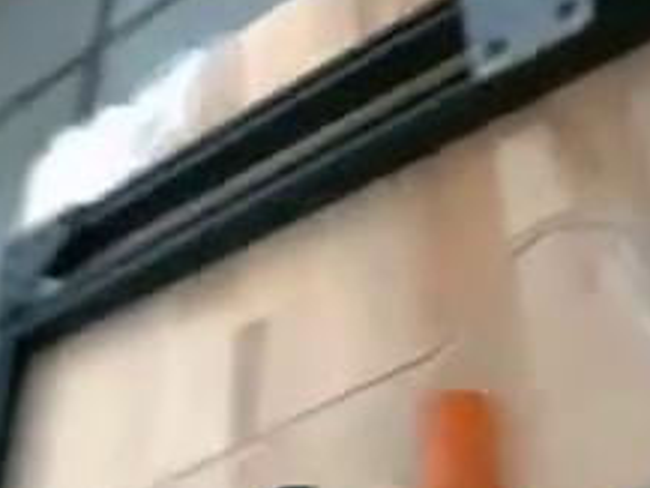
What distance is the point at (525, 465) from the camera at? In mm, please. approximately 307 millimeters
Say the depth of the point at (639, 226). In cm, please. approximately 34 centimeters
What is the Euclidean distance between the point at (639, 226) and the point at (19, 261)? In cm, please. approximately 35 centimeters
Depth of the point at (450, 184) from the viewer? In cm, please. approximately 41 centimeters
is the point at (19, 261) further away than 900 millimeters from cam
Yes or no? no
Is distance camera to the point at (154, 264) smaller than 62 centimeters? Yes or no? yes
